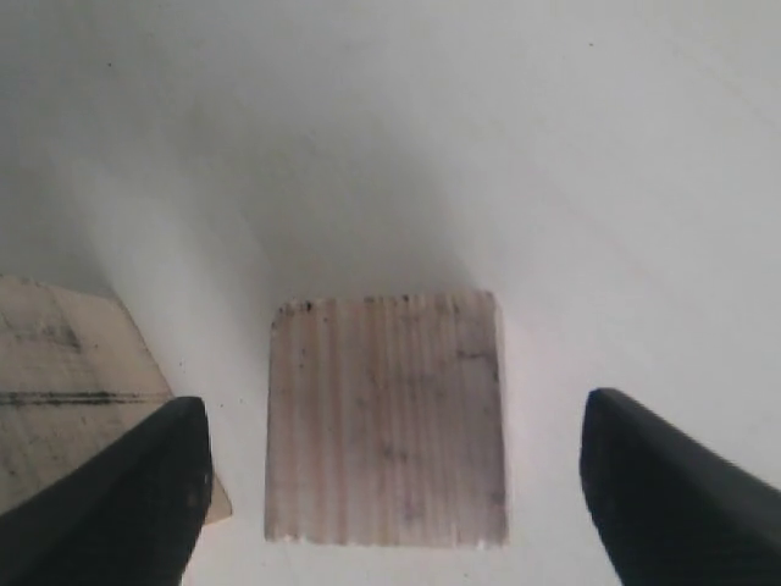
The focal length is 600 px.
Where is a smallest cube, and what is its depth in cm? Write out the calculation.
Position in the image: (386, 454)
Endpoints: (386, 297), (386, 545)
Apparent size = 545 − 297 = 248 px
True size ≈ 4.9 cm
Depth = focal length × true size / apparent size = 600 × 4.9 / 248 = 11.9 cm
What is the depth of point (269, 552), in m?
0.174
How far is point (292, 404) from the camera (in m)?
0.128
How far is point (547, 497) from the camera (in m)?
0.160
